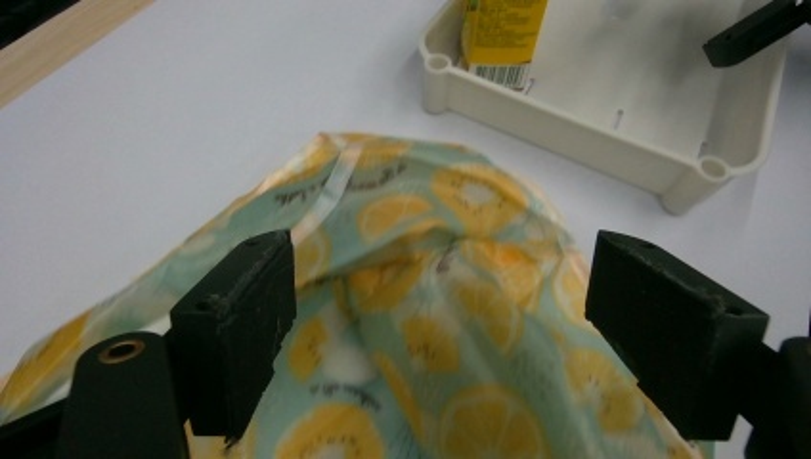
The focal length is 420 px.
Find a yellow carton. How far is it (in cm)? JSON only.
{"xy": [502, 21], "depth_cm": 24.6}
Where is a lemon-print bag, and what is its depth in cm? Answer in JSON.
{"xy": [446, 360], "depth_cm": 15.9}
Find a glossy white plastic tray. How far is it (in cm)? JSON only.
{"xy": [626, 104], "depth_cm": 28.7}
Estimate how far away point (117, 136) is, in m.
0.27
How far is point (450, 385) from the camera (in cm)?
15.7
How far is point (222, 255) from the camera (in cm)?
16.1
